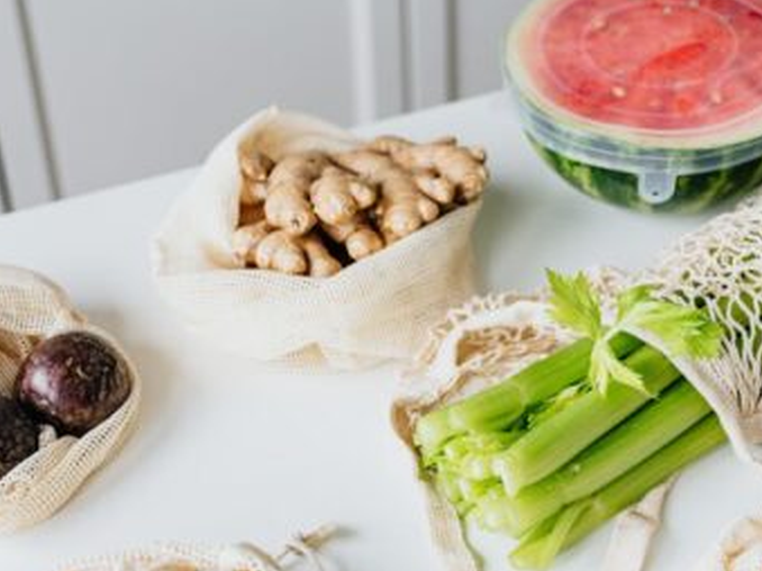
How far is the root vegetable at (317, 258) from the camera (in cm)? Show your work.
Edge pixels: (313, 233), (326, 277)
Real span ~ 3.2 cm
Span in pixels = sqrt((326 - 313)**2 + (277 - 233)**2) = 46 px
Focal length ~ 1500 px
Distance = focal length * real span / span in pixels = 1500 * 3.2 / 46 = 104.3 cm
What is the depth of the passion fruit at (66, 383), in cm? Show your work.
Edge pixels: (33, 346), (112, 415)
Real span ~ 6.8 cm
Span in pixels = sqrt((112 - 33)**2 + (415 - 346)**2) = 105 px
Distance = focal length * real span / span in pixels = 1500 * 6.8 / 105 = 97.1 cm
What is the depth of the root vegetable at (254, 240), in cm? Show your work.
Edge pixels: (263, 219), (239, 263)
Real span ~ 3.5 cm
Span in pixels = sqrt((263 - 239)**2 + (263 - 219)**2) = 50 px
Distance = focal length * real span / span in pixels = 1500 * 3.5 / 50 = 105.0 cm
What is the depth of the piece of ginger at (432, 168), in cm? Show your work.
Edge pixels: (366, 146), (486, 165)
Real span ~ 9.0 cm
Span in pixels = sqrt((486 - 366)**2 + (165 - 146)**2) = 121 px
Distance = focal length * real span / span in pixels = 1500 * 9.0 / 121 = 111.6 cm
